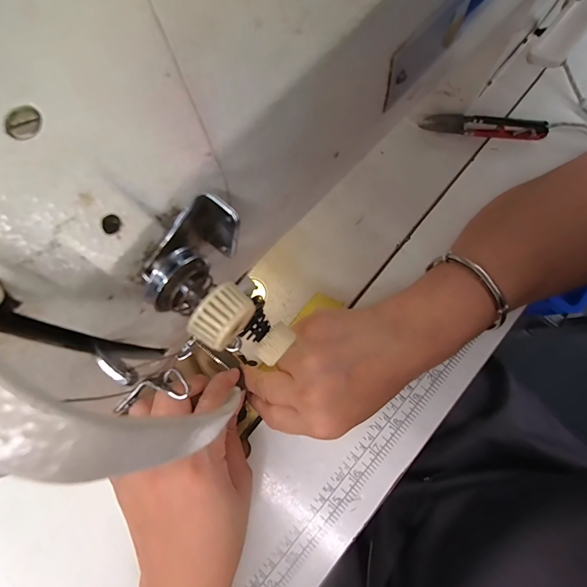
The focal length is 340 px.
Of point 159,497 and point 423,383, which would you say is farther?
point 423,383

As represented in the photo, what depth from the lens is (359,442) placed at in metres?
0.27

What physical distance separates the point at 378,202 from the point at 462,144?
95mm

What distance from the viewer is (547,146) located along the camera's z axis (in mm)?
304

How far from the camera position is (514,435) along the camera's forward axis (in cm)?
38.5

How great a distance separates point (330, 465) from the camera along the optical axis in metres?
0.27

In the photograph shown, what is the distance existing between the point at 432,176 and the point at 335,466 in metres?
0.26

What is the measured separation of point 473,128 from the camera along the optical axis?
0.30m

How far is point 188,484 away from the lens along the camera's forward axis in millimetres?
193

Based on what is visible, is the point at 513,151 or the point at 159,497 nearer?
the point at 159,497

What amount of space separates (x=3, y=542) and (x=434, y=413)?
391 mm

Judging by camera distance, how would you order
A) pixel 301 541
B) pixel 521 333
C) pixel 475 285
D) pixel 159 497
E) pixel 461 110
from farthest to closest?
1. pixel 521 333
2. pixel 461 110
3. pixel 301 541
4. pixel 475 285
5. pixel 159 497

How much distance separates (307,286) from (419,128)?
17.4cm

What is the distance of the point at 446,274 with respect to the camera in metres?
0.23

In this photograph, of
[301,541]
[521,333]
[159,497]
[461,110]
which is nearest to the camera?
[159,497]

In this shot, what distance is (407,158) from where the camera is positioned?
0.31m

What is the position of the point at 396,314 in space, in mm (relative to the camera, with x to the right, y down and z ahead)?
(68, 14, 226)

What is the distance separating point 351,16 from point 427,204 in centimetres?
24.2

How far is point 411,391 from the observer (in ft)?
0.91

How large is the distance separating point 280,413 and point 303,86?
0.640 feet

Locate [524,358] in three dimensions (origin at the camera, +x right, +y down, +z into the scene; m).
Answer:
(0.687, 0.193, 1.021)

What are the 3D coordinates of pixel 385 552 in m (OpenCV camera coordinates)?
(0.100, 0.282, 0.374)
